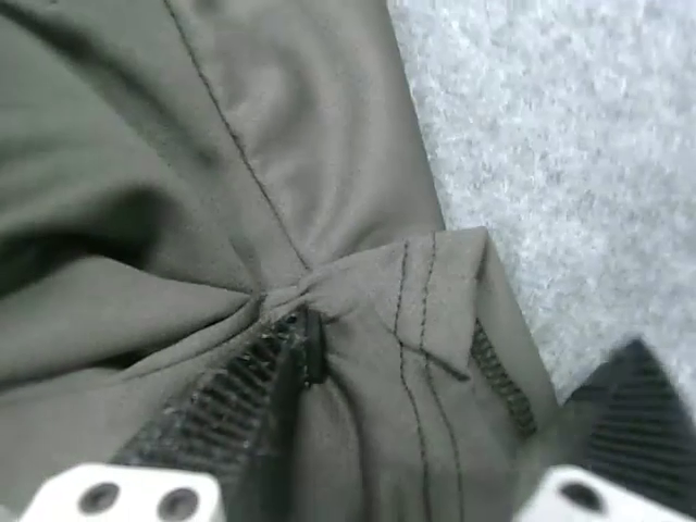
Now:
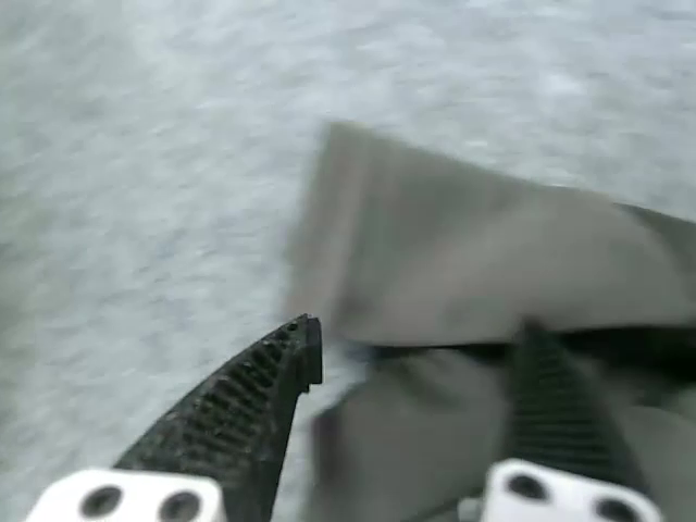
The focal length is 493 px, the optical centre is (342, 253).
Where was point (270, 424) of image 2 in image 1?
on the gripper
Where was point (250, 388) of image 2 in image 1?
on the gripper
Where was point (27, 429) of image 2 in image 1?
hidden
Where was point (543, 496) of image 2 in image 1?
on the gripper
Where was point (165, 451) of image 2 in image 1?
on the gripper
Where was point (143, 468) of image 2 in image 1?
on the gripper
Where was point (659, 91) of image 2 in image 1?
out of view
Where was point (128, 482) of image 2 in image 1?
on the gripper
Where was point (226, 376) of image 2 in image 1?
on the gripper
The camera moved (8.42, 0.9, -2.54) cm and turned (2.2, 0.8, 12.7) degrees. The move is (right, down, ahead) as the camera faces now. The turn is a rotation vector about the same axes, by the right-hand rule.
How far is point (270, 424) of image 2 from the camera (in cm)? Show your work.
Same point in image 1: it moves with the camera, so can't triangulate
Depth by eye ~ 9.5 cm
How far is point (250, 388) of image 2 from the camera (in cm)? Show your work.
Same point in image 1: it moves with the camera, so can't triangulate
Depth by eye ~ 10.2 cm
